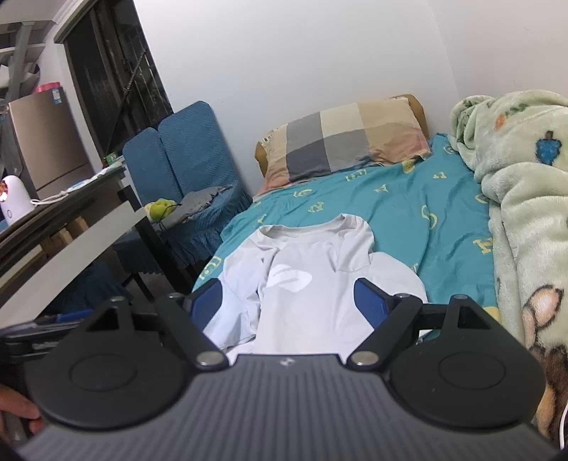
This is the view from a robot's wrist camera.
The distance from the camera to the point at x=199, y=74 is 1.26 metres.
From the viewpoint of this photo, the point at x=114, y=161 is 1.62 metres away.
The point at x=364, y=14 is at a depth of 0.96 metres.
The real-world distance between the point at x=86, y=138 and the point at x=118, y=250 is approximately 1.15 metres.
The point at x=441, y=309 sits 0.08 metres from the camera.
